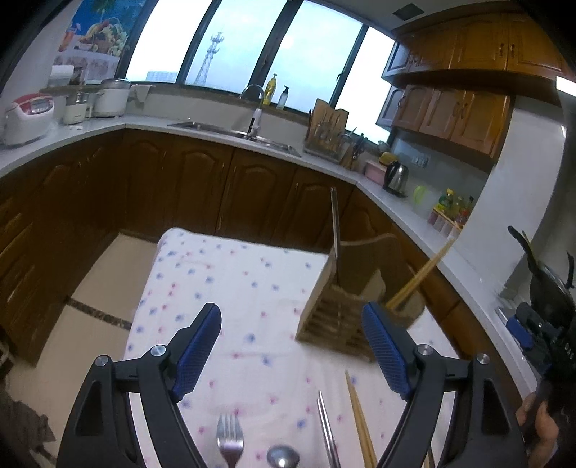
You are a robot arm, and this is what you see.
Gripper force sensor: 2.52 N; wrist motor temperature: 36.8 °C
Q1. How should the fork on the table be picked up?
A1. Grip it by the handle

Q2. Let me check the distance from the kettle at column 396, row 176 to point column 355, row 336. Give it in cm.
A2. 135.1 centimetres

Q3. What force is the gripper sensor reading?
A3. The gripper force sensor reads 2.52 N.

Q4. What's the z-distance of the flowered tablecloth at column 234, row 280 from the camera? Give it in cm.
A4. 37.4 centimetres

Q5. How far is point column 157, row 92 from where the picture was taken? Give it in cm.
A5. 117.4 centimetres

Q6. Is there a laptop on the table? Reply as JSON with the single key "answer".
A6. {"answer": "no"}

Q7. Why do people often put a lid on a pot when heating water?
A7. A lid traps heat and steam, so the water boils sooner.

Q8. What is the direct line distance between point column 344, row 303 and the wooden utensil holder at column 324, row 320? Give it in cm.
A8. 4.1 centimetres

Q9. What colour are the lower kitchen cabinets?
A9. Dark brown

